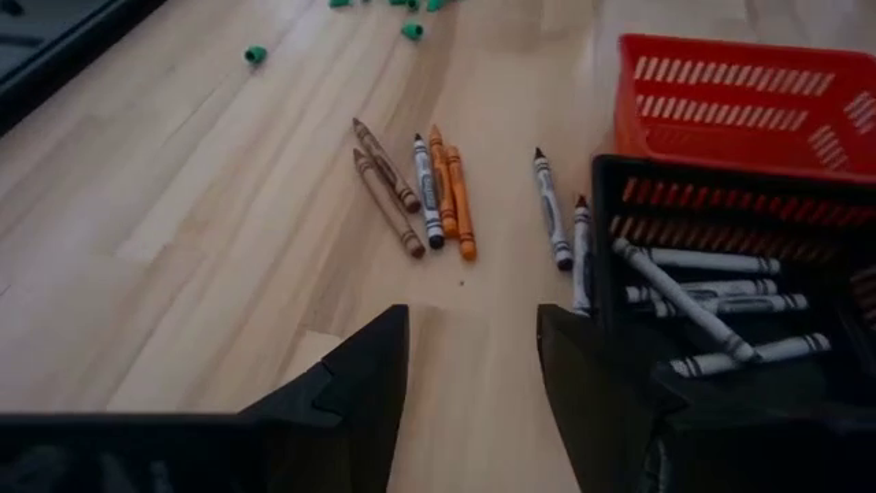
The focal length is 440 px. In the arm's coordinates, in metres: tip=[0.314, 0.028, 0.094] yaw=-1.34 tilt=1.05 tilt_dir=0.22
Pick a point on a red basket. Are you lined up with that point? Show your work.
Red basket: at (728, 104)
Going straight down, the gripper lands at: (462, 448)
Error right in the picture: about 0.180 m
Error up in the picture: about 0.203 m
Picture right, in the arm's axes = (cos(yaw), sin(yaw)) = (cos(-1.34), sin(-1.34)) = (0.229, -0.973)
Picture up, in the arm's axes = (-sin(yaw), cos(yaw)) = (0.973, 0.229)
Move = error right * picture right + error up * picture up = 0.180 * (0.229, -0.973) + 0.203 * (0.973, 0.229) = (0.239, -0.129) m
Goal = tip + move = (0.314, 0.028) + (0.239, -0.129) = (0.553, -0.101) m
Distance to move = sqrt(0.239^2 + (-0.129)^2) = 0.272 m
Lined up (within 0.02 m)? 0.272 >= 0.02, so no
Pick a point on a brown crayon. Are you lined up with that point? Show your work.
Brown crayon: at (366, 169)
Going straight down, the gripper lands at: (462, 448)
Error right in the picture: about -0.055 m
Error up in the picture: about 0.160 m
Picture right, in the arm's axes = (cos(yaw), sin(yaw)) = (cos(-1.34), sin(-1.34)) = (0.229, -0.973)
Picture up, in the arm's axes = (-sin(yaw), cos(yaw)) = (0.973, 0.229)
Move = error right * picture right + error up * picture up = -0.055 * (0.229, -0.973) + 0.160 * (0.973, 0.229) = (0.143, 0.090) m
Goal = tip + move = (0.314, 0.028) + (0.143, 0.090) = (0.457, 0.118) m
Distance to move = sqrt(0.143^2 + 0.090^2) = 0.169 m
Lined up (within 0.02 m)? 0.169 >= 0.02, so no
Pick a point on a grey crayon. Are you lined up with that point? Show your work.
Grey crayon: at (564, 260)
Going straight down, the gripper lands at: (462, 448)
Error right in the picture: about 0.056 m
Error up in the picture: about 0.092 m
Picture right, in the arm's axes = (cos(yaw), sin(yaw)) = (cos(-1.34), sin(-1.34)) = (0.229, -0.973)
Picture up, in the arm's axes = (-sin(yaw), cos(yaw)) = (0.973, 0.229)
Move = error right * picture right + error up * picture up = 0.056 * (0.229, -0.973) + 0.092 * (0.973, 0.229) = (0.102, -0.033) m
Goal = tip + move = (0.314, 0.028) + (0.102, -0.033) = (0.416, -0.005) m
Distance to move = sqrt(0.102^2 + (-0.033)^2) = 0.107 m
Lined up (within 0.02 m)? 0.107 >= 0.02, so no
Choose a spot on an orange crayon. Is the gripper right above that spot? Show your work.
Orange crayon: at (455, 163)
Going straight down, the gripper lands at: (462, 448)
Error right in the picture: about 0.000 m
Error up in the picture: about 0.162 m
Picture right, in the arm's axes = (cos(yaw), sin(yaw)) = (cos(-1.34), sin(-1.34)) = (0.229, -0.973)
Picture up, in the arm's axes = (-sin(yaw), cos(yaw)) = (0.973, 0.229)
Move = error right * picture right + error up * picture up = 0.000 * (0.229, -0.973) + 0.162 * (0.973, 0.229) = (0.158, 0.037) m
Goal = tip + move = (0.314, 0.028) + (0.158, 0.037) = (0.472, 0.065) m
Distance to move = sqrt(0.158^2 + 0.037^2) = 0.162 m
Lined up (within 0.02 m)? 0.162 >= 0.02, so no
